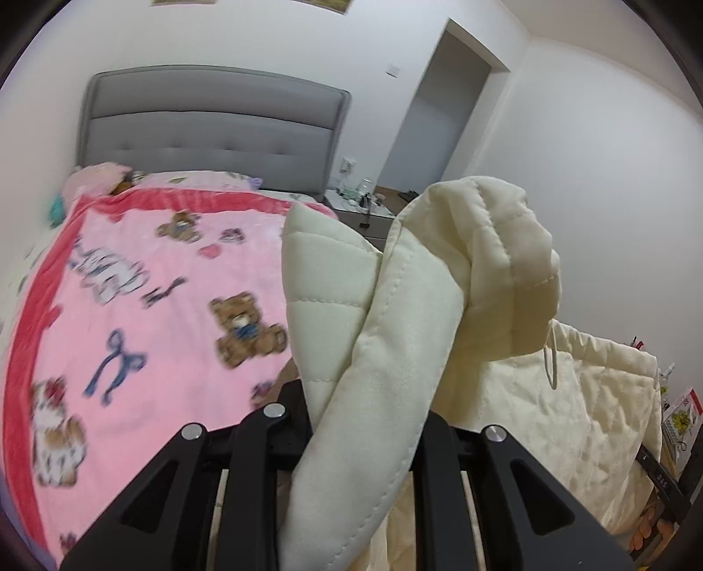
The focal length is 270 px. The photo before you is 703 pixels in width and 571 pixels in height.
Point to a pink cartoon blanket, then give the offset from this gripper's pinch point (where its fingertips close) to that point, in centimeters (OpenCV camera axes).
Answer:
(154, 316), offset (-46.7, 1.2, 39.9)

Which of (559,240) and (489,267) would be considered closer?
(489,267)

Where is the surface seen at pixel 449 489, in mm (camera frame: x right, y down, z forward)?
(23, 44, 48)

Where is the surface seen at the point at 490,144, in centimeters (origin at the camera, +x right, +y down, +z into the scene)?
(121.4, -130.2, 181.2)

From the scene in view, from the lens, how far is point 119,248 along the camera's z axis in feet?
2.071

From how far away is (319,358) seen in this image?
0.258ft

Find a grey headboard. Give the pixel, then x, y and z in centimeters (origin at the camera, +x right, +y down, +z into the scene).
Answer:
(211, 131), at (-69.8, -83.9, 106.2)

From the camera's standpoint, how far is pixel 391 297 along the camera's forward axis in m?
0.082

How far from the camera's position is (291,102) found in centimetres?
115.2

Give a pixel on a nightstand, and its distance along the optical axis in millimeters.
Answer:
[351, 217], 1542 millimeters

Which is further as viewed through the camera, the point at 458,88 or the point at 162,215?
the point at 458,88

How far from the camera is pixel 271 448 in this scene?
0.219ft

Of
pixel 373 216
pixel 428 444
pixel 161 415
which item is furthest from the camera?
pixel 373 216

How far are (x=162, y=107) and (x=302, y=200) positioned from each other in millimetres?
951

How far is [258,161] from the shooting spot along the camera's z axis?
1.239 m

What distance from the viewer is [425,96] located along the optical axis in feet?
8.602

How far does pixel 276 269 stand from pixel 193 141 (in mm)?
935

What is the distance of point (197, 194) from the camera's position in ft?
3.097

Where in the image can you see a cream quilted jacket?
[571, 417]

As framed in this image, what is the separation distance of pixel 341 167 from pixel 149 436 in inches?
69.49

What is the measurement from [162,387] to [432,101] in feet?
12.269
